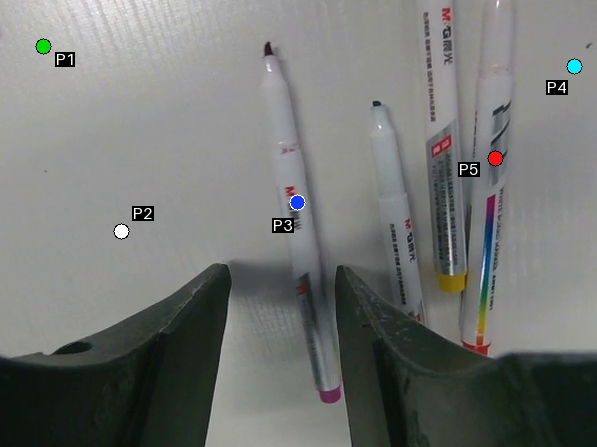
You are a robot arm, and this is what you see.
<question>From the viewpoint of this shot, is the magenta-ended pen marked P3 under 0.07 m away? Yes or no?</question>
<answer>No</answer>
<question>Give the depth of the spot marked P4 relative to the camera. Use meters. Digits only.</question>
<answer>0.125</answer>
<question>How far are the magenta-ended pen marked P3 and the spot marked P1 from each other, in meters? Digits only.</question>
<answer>0.095</answer>
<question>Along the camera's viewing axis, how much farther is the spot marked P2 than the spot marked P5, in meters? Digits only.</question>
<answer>0.022</answer>
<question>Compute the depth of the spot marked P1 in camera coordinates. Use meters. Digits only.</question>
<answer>0.130</answer>
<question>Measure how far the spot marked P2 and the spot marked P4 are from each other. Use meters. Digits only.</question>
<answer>0.159</answer>
